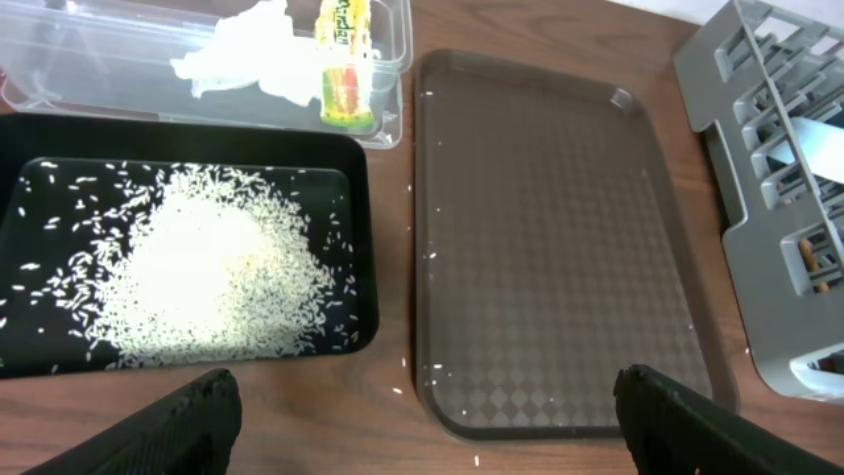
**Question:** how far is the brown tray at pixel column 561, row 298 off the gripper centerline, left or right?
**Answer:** right by 12.6 centimetres

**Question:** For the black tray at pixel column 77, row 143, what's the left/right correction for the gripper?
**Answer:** left by 26.9 centimetres

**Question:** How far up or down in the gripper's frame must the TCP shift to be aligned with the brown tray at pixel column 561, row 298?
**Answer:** down by 15.2 centimetres

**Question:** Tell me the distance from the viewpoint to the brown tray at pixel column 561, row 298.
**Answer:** around 39.5 centimetres

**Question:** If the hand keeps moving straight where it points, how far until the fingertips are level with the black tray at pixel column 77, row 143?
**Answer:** around 25.5 centimetres

